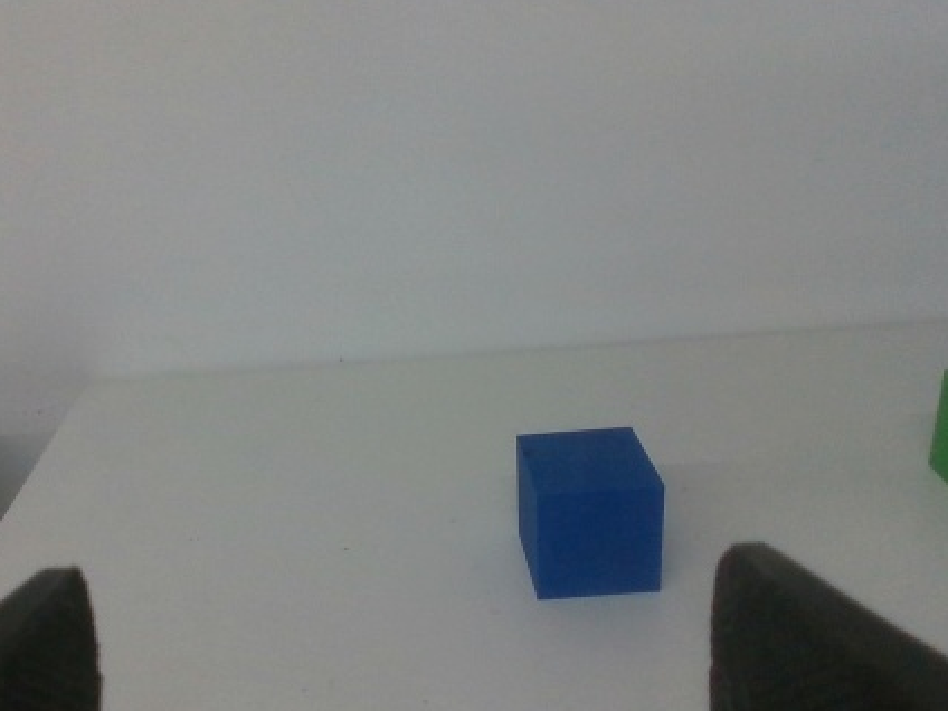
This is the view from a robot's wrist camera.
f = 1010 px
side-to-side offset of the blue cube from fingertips 0.082 metres to the right
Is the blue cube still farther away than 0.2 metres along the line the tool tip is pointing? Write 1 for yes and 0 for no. 1
